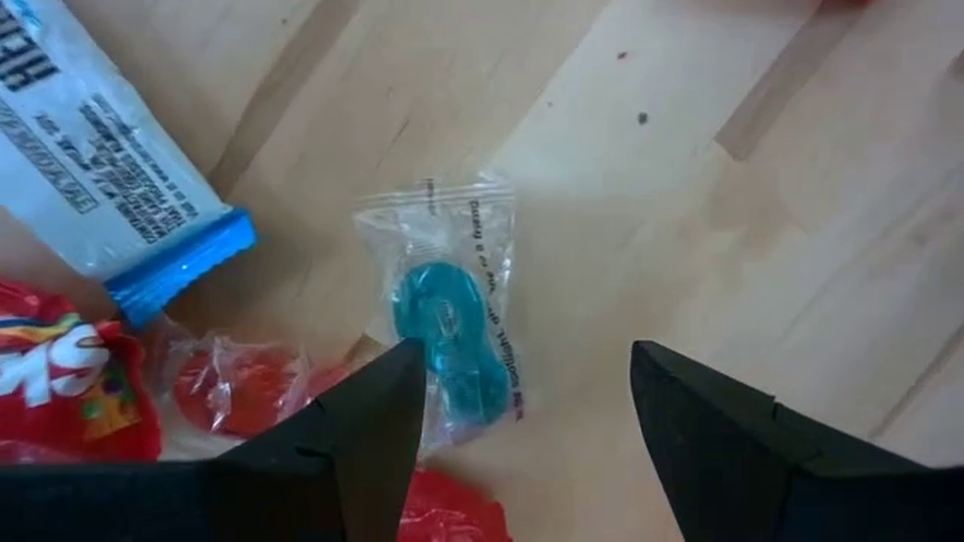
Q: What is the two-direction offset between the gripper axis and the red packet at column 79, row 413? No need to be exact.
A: left by 89 mm / down by 2 mm
